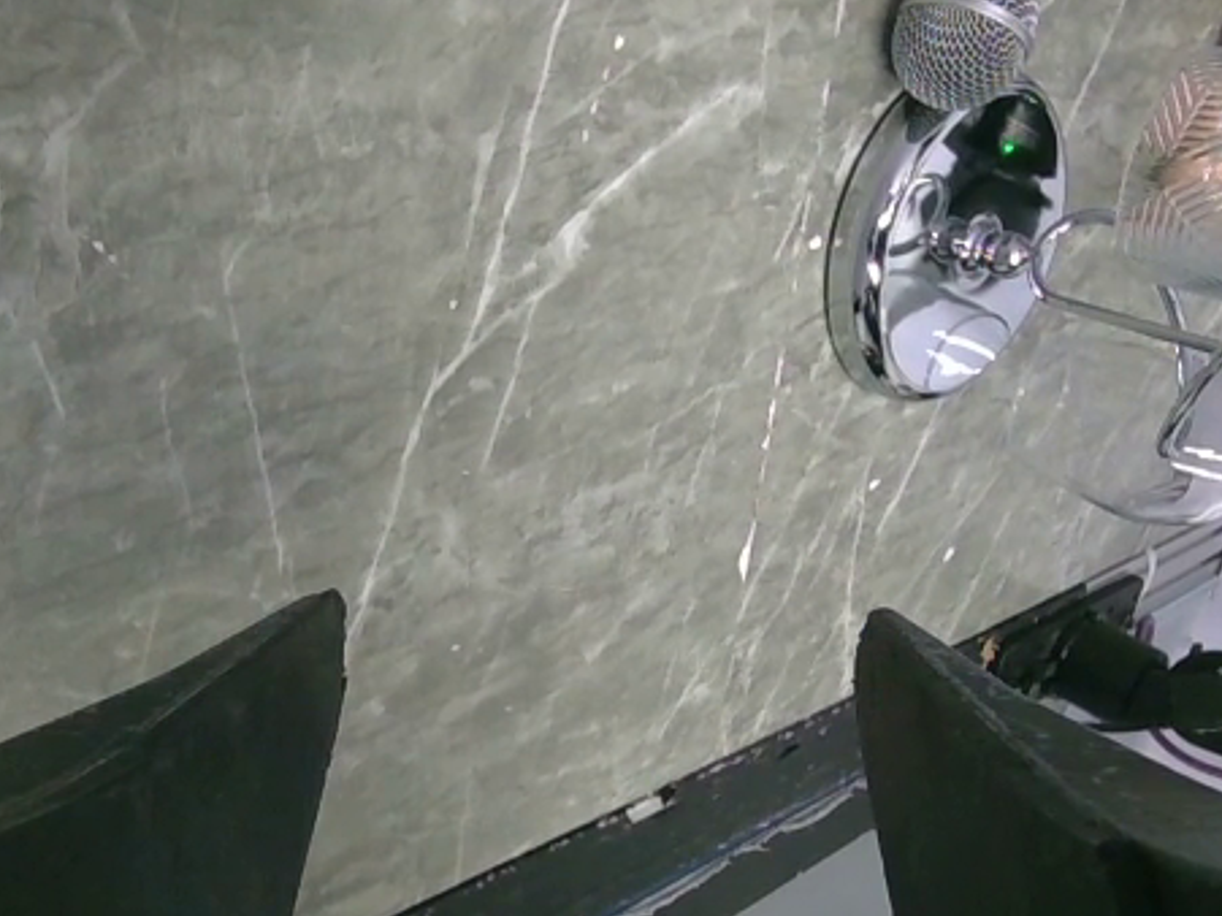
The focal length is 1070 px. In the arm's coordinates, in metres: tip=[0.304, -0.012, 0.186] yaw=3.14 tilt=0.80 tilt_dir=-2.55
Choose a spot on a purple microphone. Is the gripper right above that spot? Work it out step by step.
Purple microphone: pixel (965, 17)
Where the gripper would land: (174, 326)
Offset right in the picture ≈ 0.272 m
Offset up in the picture ≈ 0.068 m
Picture right, in the arm's axes = (cos(yaw), sin(yaw)) = (cos(3.14), sin(3.14)) = (-1.000, 0.002)
Picture up, in the arm's axes = (-sin(yaw), cos(yaw)) = (-0.002, -1.000)
Move = offset right × picture right + offset up × picture up = 0.272 × (-1.000, 0.002) + 0.068 × (-0.002, -1.000) = (-0.272, -0.067) m
Target = tip + move = (0.304, -0.012) + (-0.272, -0.067) = (0.032, -0.079) m
Distance to move = √((-0.272)² + (-0.067)²) = 0.280 m
Lined up (within 0.02 m)? 0.280 ≥ 0.02, so no
